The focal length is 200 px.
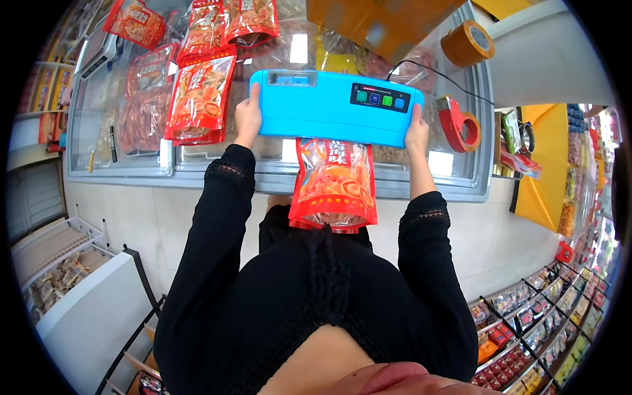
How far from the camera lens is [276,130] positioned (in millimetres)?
414

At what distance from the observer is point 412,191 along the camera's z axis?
39.8cm

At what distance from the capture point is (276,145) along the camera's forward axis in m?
0.600

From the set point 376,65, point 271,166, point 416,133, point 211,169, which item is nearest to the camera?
point 211,169

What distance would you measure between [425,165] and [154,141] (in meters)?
0.861

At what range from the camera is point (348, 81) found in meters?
0.354

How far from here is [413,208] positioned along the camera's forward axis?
36.9 centimetres

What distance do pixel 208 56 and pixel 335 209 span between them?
19.68 inches

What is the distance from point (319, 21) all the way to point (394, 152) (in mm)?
466

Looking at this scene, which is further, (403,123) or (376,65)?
(376,65)

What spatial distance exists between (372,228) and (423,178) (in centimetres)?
180.6

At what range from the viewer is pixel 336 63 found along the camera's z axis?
0.600 m

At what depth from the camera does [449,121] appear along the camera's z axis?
43.3 centimetres

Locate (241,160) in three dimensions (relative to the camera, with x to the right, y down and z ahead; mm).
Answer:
(-139, -60, 350)

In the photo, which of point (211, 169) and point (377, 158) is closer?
point (211, 169)

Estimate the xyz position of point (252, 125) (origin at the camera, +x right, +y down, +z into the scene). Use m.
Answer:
(-0.131, -0.137, 0.376)

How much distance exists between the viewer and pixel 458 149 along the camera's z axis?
18.43 inches

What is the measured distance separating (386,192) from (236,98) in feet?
1.726

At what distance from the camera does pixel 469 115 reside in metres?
0.420

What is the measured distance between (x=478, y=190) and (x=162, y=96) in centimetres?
115.1

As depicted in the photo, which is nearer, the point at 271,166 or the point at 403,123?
the point at 403,123

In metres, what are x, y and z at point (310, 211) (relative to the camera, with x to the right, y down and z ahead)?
(-0.012, 0.030, 0.339)

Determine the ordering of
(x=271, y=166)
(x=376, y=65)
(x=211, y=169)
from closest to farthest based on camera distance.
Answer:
(x=211, y=169)
(x=271, y=166)
(x=376, y=65)
